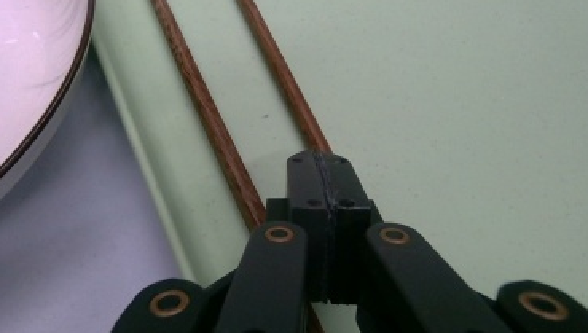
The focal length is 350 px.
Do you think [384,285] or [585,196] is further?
[585,196]

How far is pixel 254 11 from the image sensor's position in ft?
0.48

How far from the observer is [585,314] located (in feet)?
0.18

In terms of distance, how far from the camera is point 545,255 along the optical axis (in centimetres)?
12.8

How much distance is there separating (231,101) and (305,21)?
0.05 metres

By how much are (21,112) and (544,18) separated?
0.23m

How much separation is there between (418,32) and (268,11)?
2.72 inches

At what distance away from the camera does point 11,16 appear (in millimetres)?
118

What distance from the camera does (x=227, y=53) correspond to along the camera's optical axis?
0.449 ft

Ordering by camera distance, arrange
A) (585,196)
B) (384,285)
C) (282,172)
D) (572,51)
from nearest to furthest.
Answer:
(384,285) < (282,172) < (585,196) < (572,51)

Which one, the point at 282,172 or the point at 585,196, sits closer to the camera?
the point at 282,172

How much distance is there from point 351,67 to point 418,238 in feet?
0.30

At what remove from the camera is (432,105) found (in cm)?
14.6

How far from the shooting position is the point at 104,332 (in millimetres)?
92

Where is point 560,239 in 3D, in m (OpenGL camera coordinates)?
(0.100, -0.028, -0.132)

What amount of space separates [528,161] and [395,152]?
5.8 centimetres

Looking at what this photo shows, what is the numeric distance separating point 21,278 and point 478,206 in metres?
0.15

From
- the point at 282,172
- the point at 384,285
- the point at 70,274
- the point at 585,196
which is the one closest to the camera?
the point at 384,285

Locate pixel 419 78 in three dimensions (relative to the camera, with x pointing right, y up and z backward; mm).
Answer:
(54, 38, -151)

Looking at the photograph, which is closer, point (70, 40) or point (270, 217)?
point (270, 217)

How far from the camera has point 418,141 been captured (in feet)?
0.45

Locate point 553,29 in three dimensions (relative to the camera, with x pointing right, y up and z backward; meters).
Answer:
(0.132, 0.070, -0.181)

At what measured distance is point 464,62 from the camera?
0.16 metres
